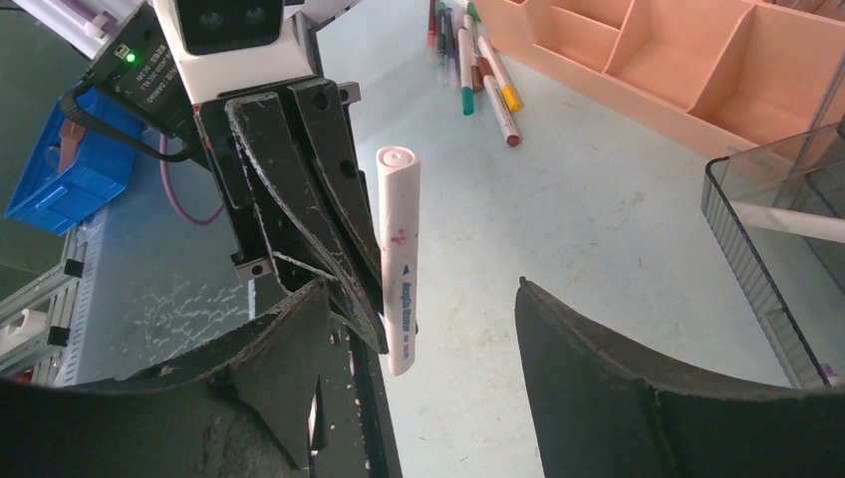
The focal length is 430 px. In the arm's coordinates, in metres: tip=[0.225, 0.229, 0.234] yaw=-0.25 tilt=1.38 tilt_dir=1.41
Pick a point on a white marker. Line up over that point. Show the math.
White marker: at (397, 163)
Where the gripper would land: (421, 287)
Gap right in the picture ≈ 0.016 m (as if seen from straight overhead; perspective puts the point's pixel left of the landing spot)
Gap up in the picture ≈ 0.017 m
Picture right, in the arm's axes = (cos(yaw), sin(yaw)) = (cos(-0.25), sin(-0.25)) = (0.969, -0.247)
Picture up, in the arm's axes = (-sin(yaw), cos(yaw)) = (0.247, 0.969)
Move = gap right · picture right + gap up · picture up = 0.016 · (0.969, -0.247) + 0.017 · (0.247, 0.969) = (0.020, 0.013) m
Goal = tip + move = (0.225, 0.229) + (0.020, 0.013) = (0.245, 0.242) m
Distance to move = √(0.020² + 0.013²) = 0.024 m
Lined up before moving (within 0.02 m)? 0.024 ≥ 0.02, so no
